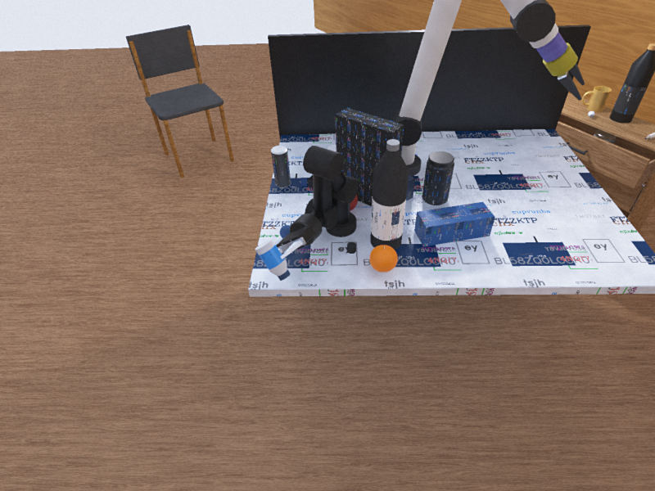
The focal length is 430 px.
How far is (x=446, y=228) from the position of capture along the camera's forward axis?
116.8cm

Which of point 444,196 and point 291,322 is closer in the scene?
point 444,196

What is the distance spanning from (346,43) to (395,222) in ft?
2.49

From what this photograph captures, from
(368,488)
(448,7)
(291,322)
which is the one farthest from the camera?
(291,322)

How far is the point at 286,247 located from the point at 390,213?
0.917 feet

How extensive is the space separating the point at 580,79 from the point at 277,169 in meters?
0.94

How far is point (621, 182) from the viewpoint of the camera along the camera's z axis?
5.845 feet

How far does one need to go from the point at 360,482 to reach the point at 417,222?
3.121 ft

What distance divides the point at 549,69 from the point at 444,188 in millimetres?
428

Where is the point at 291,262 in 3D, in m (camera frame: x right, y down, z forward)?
(-0.097, 0.046, 1.170)

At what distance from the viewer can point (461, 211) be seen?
47.13 inches

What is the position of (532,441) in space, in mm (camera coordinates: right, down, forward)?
(760, 727, 1588)

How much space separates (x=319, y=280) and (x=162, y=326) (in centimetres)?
124.8

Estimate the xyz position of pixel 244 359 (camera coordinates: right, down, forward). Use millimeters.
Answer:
(-368, 505, 1896)

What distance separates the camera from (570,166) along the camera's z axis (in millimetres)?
1478

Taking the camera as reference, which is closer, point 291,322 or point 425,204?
point 425,204

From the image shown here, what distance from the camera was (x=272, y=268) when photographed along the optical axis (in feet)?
3.30

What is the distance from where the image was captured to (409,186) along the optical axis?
4.367 ft

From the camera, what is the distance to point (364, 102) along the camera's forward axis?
64.65 inches

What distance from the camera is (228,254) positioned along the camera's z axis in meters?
2.42

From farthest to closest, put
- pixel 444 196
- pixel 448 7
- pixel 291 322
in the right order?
pixel 291 322 > pixel 444 196 > pixel 448 7

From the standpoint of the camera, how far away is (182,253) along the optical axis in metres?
2.44
